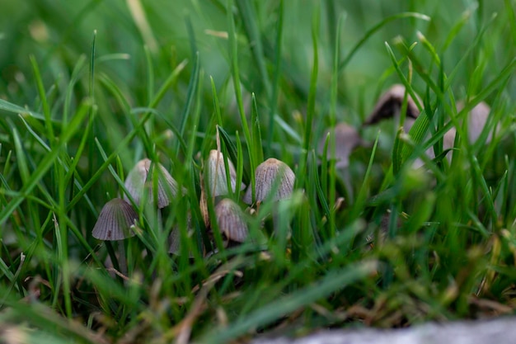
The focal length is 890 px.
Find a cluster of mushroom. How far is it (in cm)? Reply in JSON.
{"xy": [170, 188], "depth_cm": 22.7}
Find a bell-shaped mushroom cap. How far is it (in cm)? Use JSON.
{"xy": [146, 183], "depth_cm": 21.7}
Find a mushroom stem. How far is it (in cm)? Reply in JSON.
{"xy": [122, 259], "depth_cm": 22.7}
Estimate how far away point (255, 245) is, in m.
0.207
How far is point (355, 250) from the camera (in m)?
0.210
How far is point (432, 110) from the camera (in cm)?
22.8
